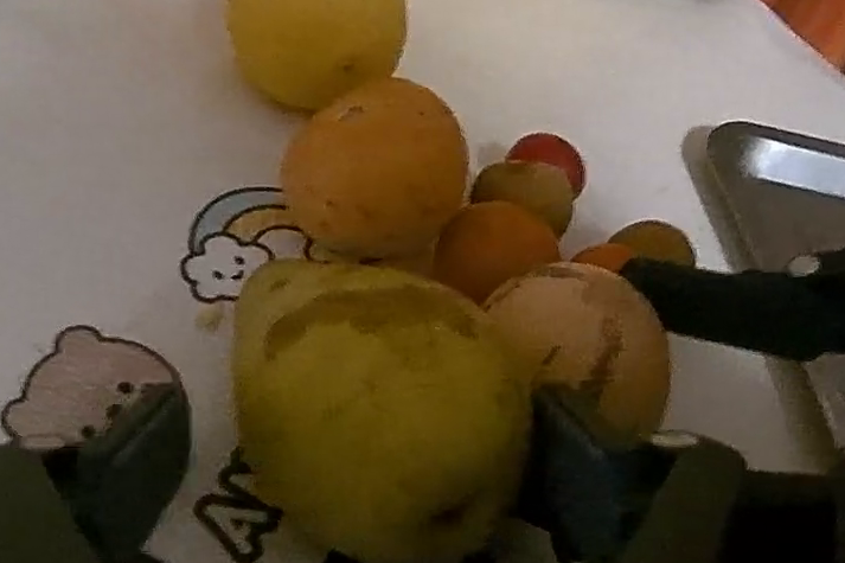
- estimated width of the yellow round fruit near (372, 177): 4.7 centimeters
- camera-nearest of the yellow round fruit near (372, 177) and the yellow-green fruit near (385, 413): the yellow-green fruit
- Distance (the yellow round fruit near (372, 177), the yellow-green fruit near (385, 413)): 8.2 centimeters
